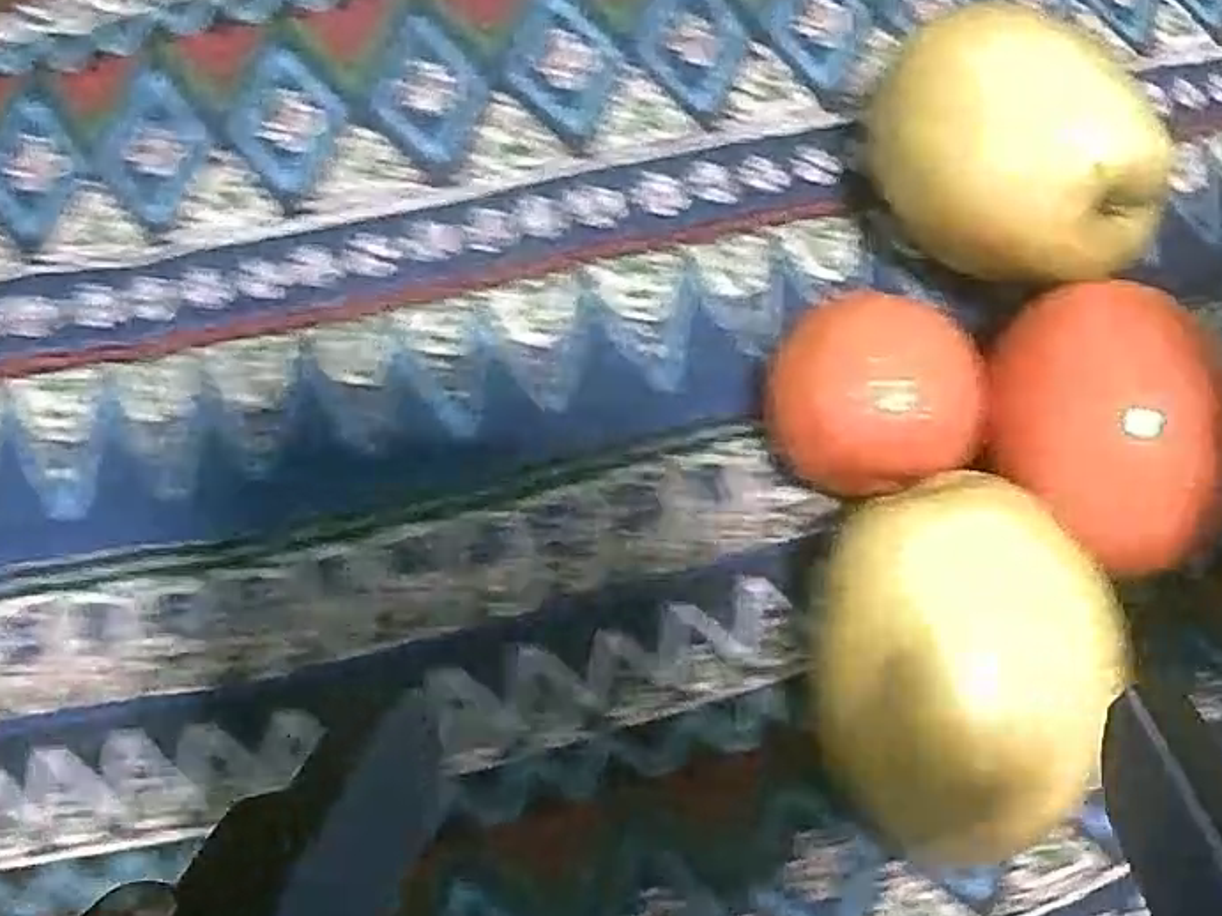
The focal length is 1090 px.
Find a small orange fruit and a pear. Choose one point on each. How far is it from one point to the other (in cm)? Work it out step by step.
Small orange fruit: at (874, 395), depth ≈ 22.5 cm
Pear: at (971, 642), depth ≈ 18.9 cm
Gap across the image ≈ 4.7 cm
Depth gap = 22.5 - 18.9 = 3.6 cm
Total distance = √(gap across the image² + depth gap²) = √(4.7² + 3.6²) = 5.9 cm
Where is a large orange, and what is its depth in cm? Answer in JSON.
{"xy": [1109, 395], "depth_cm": 21.6}
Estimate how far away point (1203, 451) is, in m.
0.22
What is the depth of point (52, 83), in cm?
23.1
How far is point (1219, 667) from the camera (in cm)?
25.5
